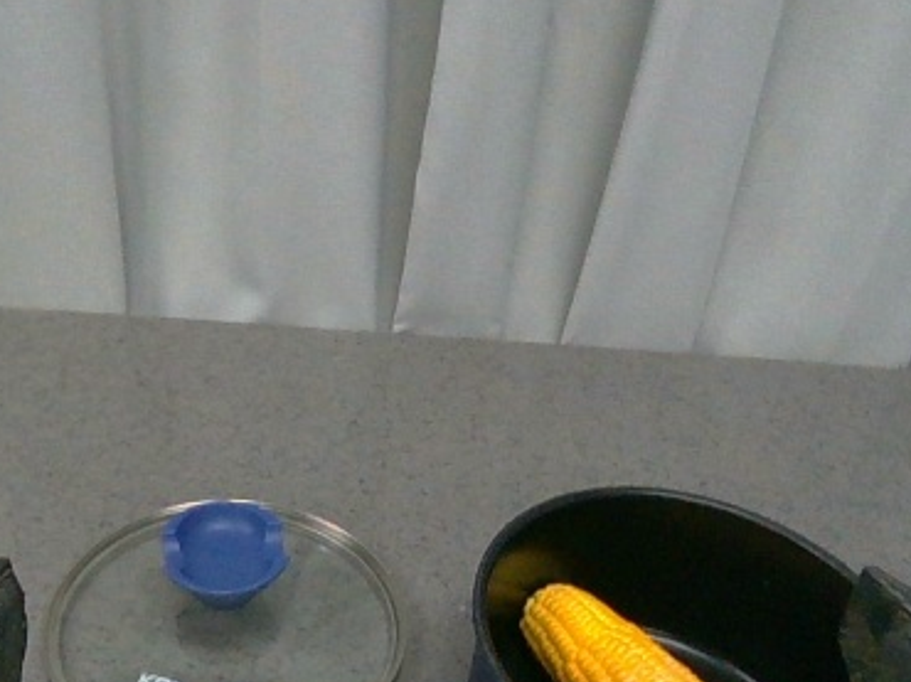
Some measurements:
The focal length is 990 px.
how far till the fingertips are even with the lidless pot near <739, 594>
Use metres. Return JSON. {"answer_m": 0.266}
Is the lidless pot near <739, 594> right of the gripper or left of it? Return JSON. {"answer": "right"}
